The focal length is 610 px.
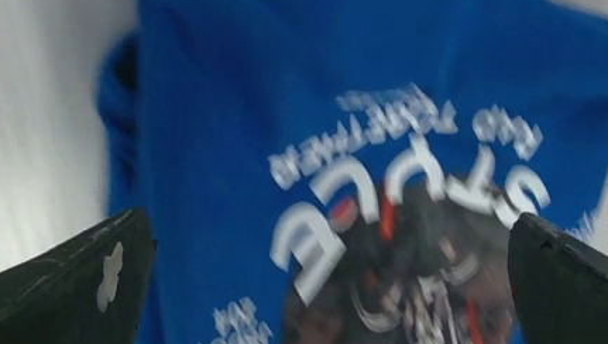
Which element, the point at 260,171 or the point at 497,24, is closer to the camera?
the point at 260,171

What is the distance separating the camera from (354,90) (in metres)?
0.242

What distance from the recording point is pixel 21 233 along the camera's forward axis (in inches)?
8.52

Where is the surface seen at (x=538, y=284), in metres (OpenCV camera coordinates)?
(0.049, 0.023, 0.126)

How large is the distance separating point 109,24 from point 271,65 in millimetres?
57

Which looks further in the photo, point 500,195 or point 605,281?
point 500,195

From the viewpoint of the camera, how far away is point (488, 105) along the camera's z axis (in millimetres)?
281

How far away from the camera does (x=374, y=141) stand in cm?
25.4

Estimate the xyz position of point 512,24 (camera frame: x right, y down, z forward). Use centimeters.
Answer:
(9.7, -6.8, 27.5)

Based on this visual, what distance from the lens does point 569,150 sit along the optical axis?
31.3 cm

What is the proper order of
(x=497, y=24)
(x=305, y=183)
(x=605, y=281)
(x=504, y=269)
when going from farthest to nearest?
(x=504, y=269)
(x=497, y=24)
(x=305, y=183)
(x=605, y=281)

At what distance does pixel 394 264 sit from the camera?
27.0 centimetres

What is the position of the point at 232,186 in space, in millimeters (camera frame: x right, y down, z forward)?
(-25, 5, 220)

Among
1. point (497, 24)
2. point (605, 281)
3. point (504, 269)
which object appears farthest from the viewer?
point (504, 269)

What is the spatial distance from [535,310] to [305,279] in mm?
125

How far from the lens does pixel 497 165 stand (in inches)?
11.53

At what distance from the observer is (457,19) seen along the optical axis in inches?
10.23

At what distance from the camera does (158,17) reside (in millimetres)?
191

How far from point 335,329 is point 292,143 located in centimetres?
7.9

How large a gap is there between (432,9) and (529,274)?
0.153 m

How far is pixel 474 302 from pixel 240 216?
146 mm

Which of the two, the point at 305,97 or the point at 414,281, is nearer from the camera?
the point at 305,97

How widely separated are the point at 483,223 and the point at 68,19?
0.206m
